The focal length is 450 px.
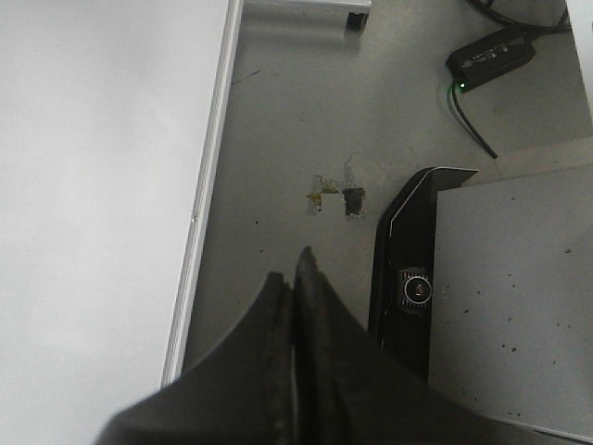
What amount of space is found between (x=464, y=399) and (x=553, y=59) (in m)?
0.861

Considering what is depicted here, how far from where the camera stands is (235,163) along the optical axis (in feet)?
3.525

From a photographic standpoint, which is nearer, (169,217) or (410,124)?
(169,217)

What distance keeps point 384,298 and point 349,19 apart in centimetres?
69.1

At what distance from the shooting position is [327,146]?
108.3cm

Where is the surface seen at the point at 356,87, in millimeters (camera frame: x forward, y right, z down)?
(1114, 144, -280)

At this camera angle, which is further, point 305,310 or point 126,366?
point 126,366

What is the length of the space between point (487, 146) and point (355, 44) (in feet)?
1.329

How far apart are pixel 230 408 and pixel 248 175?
101.5 centimetres

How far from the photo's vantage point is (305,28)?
1.147 m

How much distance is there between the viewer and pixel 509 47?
108.5 centimetres

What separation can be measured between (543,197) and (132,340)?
0.502m

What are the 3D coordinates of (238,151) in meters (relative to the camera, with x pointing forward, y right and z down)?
(1.081, -0.140, -0.120)

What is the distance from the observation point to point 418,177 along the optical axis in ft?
3.245

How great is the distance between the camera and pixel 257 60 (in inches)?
44.41

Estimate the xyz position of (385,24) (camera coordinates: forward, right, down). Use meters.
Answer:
(1.147, 0.222, -0.445)

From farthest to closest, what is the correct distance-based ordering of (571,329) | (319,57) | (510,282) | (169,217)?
(319,57) → (510,282) → (571,329) → (169,217)

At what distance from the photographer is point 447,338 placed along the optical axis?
73.0 centimetres

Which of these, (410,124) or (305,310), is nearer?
(305,310)

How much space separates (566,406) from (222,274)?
2.304 feet

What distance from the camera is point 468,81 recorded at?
1.075 m

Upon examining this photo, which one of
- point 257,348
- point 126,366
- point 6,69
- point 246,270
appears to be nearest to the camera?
point 257,348

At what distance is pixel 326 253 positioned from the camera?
1.031 meters
